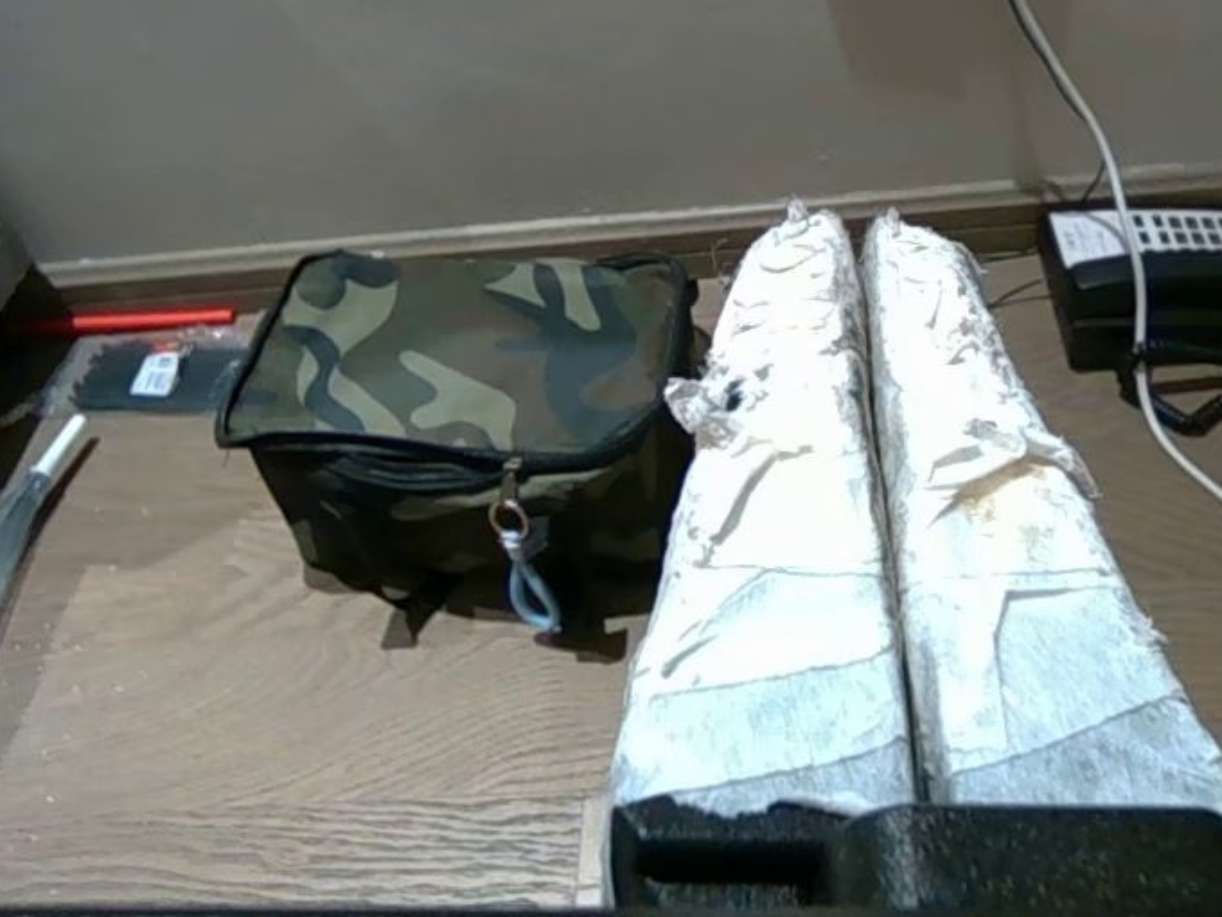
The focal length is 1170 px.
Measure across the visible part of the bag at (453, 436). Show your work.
Real span: about 26.1 cm
Edge pixels: (453, 600), (455, 259)
Apparent span = sqrt((455 - 453)^2 + (600 - 259)^2) = 341 px
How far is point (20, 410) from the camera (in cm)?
106.8
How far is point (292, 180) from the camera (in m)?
1.042
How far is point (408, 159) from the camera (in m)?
1.027
